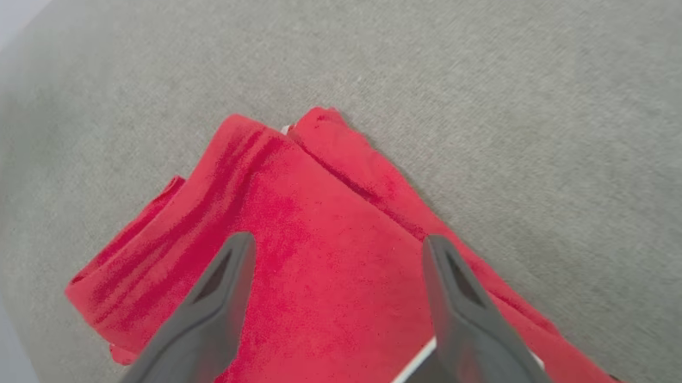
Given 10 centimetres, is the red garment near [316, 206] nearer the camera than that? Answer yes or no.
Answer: No
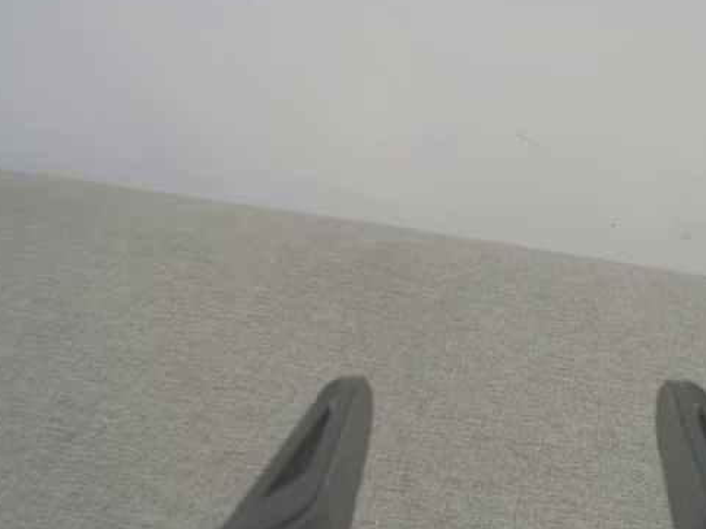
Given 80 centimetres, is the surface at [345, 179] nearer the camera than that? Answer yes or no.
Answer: Yes
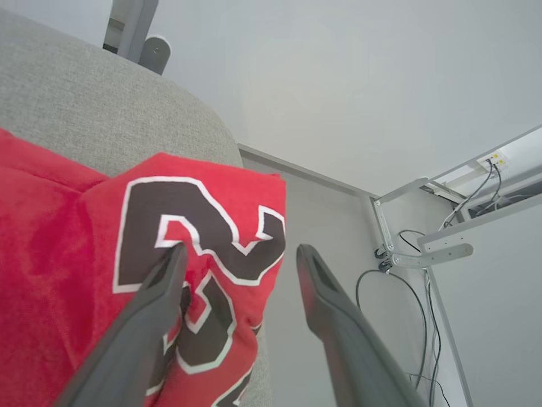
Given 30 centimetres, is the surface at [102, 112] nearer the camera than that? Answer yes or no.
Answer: Yes
